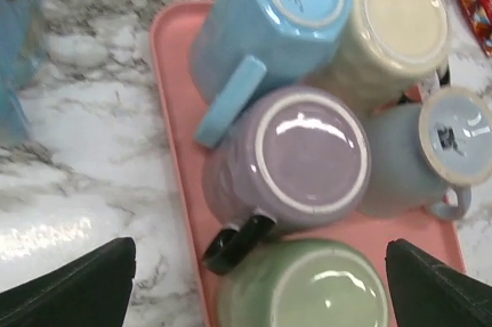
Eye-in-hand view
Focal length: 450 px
The pink tray at (x=175, y=29) vs. the blue glazed mug at (x=279, y=16): which is farther from the gripper fingertips?
=> pink tray
The pale green mug at (x=304, y=307): which way does the pink tray at (x=175, y=29) have to move to get there, right or left?
=> right
Moving forward 4 cm, would the gripper's fingertips go farther than the pale green mug at (x=304, y=307)?
=> Yes
Moving the blue glazed mug at (x=279, y=16) toward the pale green mug at (x=304, y=307): up or down, as seen in the picture?
=> down
